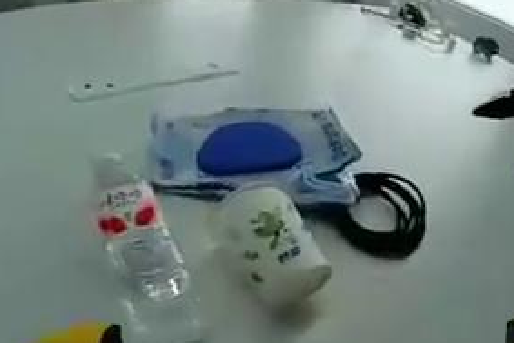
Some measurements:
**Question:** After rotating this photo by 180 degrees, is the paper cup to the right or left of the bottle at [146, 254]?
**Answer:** Left.

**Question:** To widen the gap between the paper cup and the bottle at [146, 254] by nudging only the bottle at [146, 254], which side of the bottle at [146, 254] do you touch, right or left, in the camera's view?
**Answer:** Right.

